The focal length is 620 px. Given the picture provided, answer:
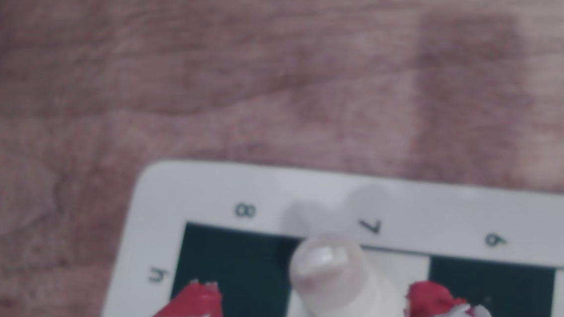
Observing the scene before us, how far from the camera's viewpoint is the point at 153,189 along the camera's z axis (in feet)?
0.638

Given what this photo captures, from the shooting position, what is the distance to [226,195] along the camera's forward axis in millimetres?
188

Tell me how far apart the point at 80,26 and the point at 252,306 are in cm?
13.6

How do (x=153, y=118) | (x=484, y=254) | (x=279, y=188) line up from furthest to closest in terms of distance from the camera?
(x=153, y=118) > (x=279, y=188) > (x=484, y=254)

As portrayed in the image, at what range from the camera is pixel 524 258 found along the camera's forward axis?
0.160 meters

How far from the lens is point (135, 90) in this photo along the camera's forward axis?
0.212m

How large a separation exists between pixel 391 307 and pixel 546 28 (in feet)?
0.352

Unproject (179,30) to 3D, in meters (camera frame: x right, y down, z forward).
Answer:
(-0.039, -0.047, 0.218)

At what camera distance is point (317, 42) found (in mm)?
203

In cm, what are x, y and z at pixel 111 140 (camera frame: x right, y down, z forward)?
(-6.0, -0.7, 20.6)

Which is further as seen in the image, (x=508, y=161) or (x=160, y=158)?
(x=160, y=158)

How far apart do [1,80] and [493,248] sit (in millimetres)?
204

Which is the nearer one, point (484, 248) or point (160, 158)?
point (484, 248)

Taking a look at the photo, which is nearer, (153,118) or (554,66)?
(554,66)

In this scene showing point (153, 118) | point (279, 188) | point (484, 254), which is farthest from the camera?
point (153, 118)

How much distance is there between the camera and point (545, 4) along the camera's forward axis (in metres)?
0.191

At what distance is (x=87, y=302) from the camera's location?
0.606 feet

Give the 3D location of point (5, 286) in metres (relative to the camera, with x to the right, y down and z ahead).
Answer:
(-0.103, 0.045, 0.194)

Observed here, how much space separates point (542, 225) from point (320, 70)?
86 millimetres

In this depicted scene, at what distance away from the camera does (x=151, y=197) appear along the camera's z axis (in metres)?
0.193

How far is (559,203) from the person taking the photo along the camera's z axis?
164mm

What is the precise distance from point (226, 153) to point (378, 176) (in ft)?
0.160

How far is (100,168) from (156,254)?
40 millimetres
